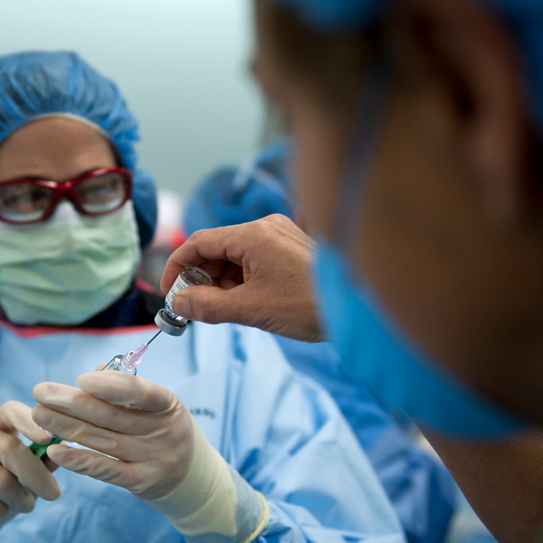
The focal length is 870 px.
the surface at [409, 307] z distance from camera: 0.469 m
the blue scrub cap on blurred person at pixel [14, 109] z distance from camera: 0.863 m
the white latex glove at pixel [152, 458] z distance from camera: 0.712 m
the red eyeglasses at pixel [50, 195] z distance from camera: 0.868 m
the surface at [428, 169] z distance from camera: 0.448 m
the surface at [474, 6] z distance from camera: 0.424 m
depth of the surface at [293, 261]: 0.689 m
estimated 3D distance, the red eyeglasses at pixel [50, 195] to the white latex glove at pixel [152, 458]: 0.301 m
